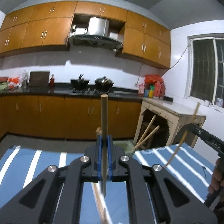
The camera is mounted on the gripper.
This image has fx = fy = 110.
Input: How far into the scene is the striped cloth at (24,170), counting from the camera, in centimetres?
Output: 26.1 cm.
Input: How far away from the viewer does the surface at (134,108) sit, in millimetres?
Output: 1639 mm.
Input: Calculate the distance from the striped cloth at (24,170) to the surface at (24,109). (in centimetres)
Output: 129.4 cm.
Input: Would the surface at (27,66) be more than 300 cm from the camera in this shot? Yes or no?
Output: No.
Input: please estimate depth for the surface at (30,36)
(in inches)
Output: 37.9 in.
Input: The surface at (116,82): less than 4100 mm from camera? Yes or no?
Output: Yes.
